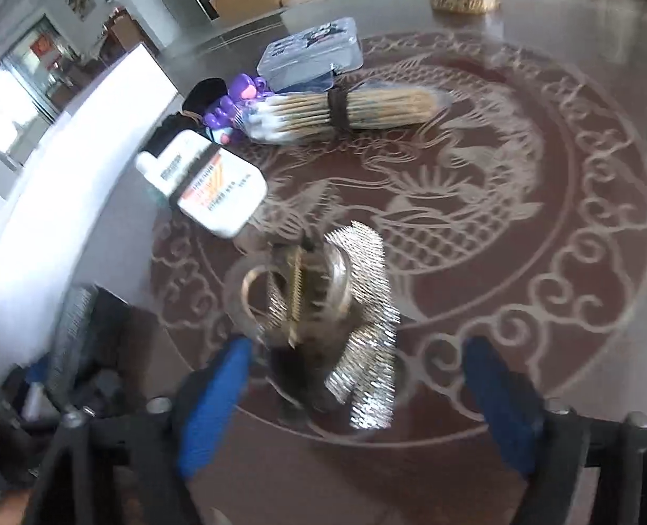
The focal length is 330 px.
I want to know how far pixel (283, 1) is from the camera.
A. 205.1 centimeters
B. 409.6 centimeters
A
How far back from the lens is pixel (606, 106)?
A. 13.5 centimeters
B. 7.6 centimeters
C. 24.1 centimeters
A
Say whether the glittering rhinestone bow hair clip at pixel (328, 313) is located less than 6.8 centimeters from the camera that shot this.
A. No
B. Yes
A
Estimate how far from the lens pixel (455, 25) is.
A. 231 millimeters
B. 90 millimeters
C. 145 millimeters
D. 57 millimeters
A
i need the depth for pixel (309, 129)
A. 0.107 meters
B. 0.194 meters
B
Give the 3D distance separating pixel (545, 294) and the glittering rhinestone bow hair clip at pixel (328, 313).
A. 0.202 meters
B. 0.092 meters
B
